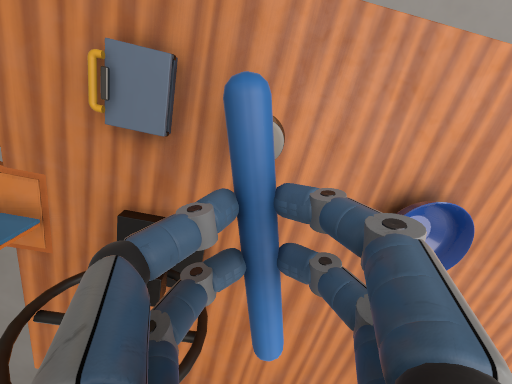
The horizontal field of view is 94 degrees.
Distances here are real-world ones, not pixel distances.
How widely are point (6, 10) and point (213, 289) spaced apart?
56.0 cm

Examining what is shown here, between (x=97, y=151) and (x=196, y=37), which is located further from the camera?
(x=97, y=151)

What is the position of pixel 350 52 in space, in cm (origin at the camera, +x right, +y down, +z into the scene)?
(16.1, -23.7, 40.7)

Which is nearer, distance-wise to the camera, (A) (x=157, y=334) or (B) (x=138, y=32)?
(A) (x=157, y=334)

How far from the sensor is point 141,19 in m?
0.38

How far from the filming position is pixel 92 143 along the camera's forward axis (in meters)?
0.45

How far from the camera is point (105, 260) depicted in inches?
2.75

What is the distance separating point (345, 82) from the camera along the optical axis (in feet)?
1.39

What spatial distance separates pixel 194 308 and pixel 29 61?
534 millimetres

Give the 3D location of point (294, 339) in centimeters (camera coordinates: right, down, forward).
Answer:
(10.4, 40.0, 65.0)

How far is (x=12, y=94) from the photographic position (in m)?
0.42

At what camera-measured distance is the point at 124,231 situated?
0.49m

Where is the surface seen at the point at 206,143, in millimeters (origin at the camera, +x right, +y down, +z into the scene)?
(-94, -93, 457)

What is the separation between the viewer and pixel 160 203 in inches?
19.66

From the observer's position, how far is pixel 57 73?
1.343 feet

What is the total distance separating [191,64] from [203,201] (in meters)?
0.38

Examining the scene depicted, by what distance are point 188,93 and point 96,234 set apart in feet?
1.20

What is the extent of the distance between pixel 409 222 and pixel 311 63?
40.9 cm

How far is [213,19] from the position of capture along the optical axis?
1.268ft

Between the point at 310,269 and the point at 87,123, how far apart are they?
49.2cm

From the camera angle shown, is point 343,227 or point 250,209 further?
point 250,209

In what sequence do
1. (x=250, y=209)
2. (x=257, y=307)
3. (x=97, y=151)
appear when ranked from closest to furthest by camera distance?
(x=250, y=209), (x=257, y=307), (x=97, y=151)

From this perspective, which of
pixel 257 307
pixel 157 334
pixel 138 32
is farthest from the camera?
pixel 138 32
